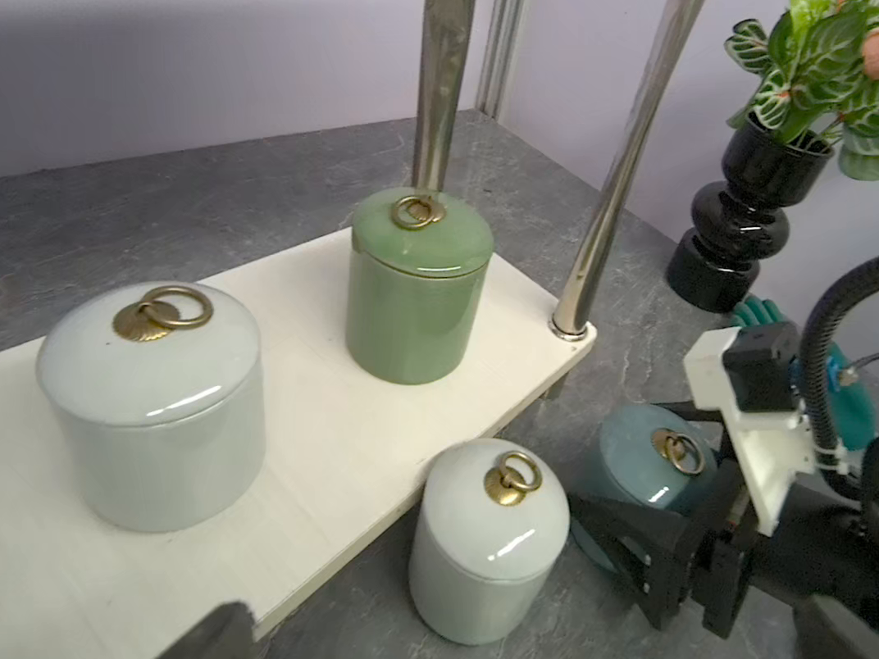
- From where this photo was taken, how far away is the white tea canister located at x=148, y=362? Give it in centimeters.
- Approximately 20.4 centimeters
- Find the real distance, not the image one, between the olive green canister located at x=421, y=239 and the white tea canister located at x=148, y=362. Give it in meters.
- Approximately 0.136 meters
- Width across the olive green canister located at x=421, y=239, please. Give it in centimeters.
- Approximately 7.2 centimeters
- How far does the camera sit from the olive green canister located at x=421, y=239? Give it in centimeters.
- Approximately 29.4 centimeters
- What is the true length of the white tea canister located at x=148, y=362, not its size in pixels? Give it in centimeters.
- Approximately 9.8 centimeters
